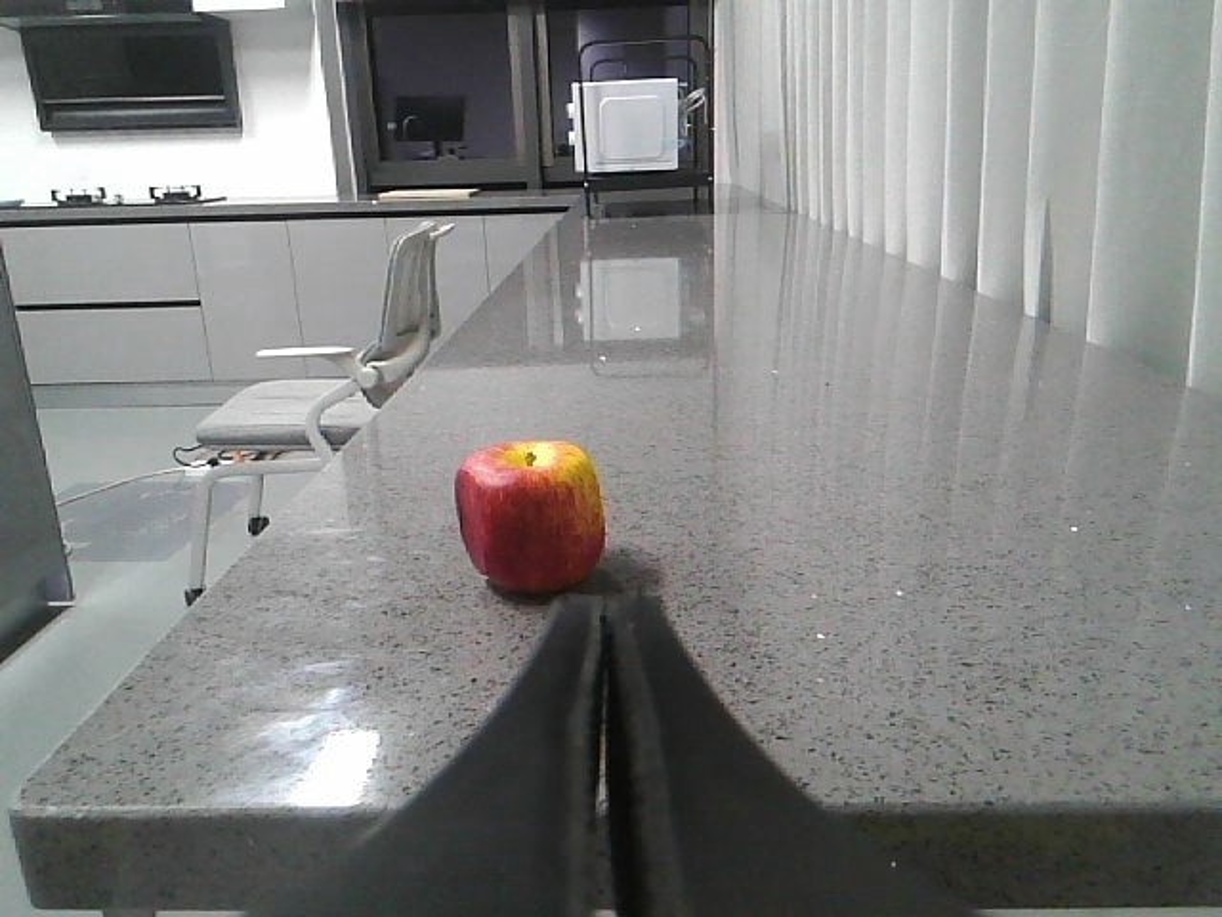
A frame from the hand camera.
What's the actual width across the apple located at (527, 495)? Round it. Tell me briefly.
Maybe 0.07 m.

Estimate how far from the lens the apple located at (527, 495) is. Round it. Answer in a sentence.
I'd estimate 0.43 m.

